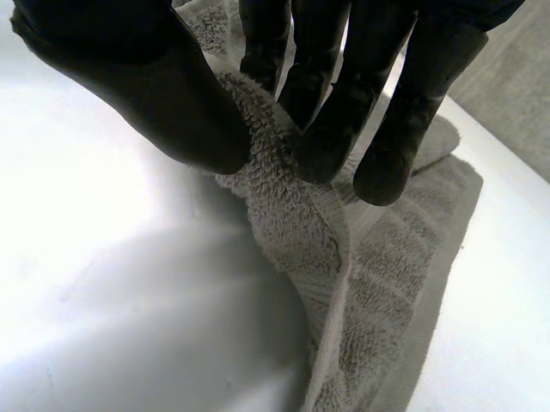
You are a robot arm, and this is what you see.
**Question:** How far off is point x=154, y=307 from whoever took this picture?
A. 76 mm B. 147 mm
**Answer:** B

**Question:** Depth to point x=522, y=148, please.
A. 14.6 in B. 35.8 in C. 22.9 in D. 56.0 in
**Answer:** C

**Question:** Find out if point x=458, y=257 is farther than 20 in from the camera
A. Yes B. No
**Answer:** B

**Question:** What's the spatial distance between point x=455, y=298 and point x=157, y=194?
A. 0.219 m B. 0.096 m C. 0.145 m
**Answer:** A

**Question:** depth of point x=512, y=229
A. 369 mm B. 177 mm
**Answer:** A

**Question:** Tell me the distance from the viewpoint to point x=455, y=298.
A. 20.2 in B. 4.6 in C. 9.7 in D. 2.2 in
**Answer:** C

